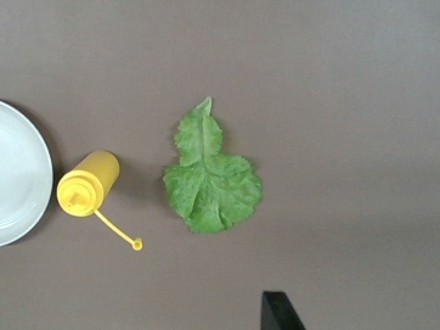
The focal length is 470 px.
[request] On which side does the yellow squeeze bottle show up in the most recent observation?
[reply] left
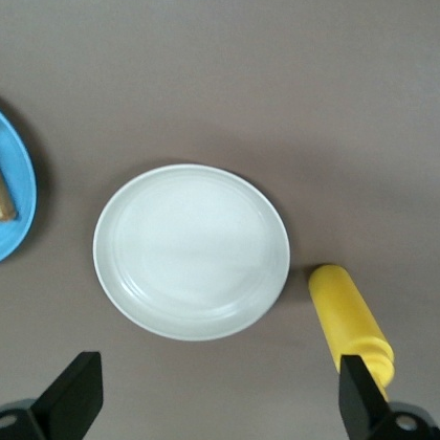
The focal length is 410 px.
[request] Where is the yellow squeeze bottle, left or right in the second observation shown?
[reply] right
